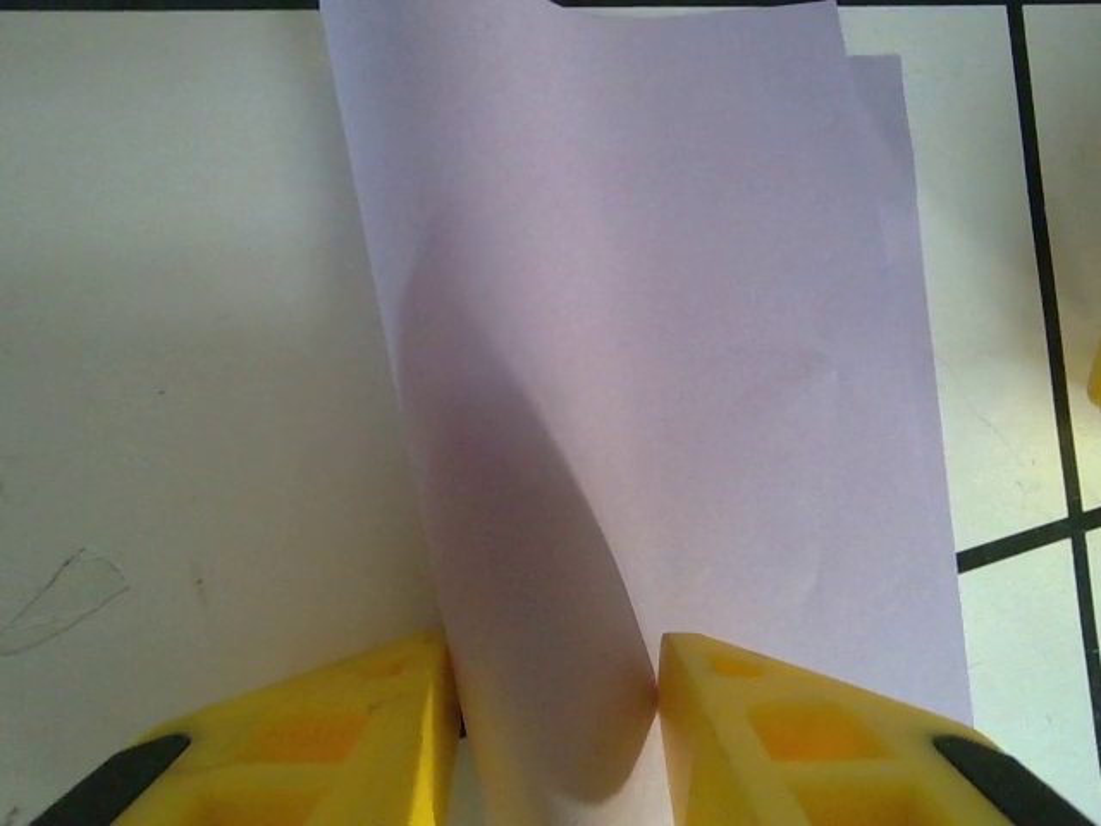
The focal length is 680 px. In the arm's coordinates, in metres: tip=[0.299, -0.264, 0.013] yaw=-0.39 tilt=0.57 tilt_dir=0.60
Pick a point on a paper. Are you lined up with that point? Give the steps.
Paper: pixel (640, 228)
Going straight down, the gripper lands at: (557, 664)
Gap right in the image ≈ 0.014 m
Gap up in the image ≈ 0.063 m
Image right, in the arm's axes = (cos(yaw), sin(yaw)) = (cos(-0.39), sin(-0.39)) = (0.925, -0.380)
Image up, in the arm's axes = (-sin(yaw), cos(yaw)) = (0.380, 0.925)
Move = gap right × image right + gap up × image up = 0.014 × (0.925, -0.380) + 0.063 × (0.380, 0.925) = (0.037, 0.053) m
New position = tip + move = (0.299, -0.264) + (0.037, 0.053) = (0.336, -0.211) m
Distance to move = √(0.037² + 0.053²) = 0.065 m
Lined up (within 0.02 m)? 0.065 ≥ 0.02, so no
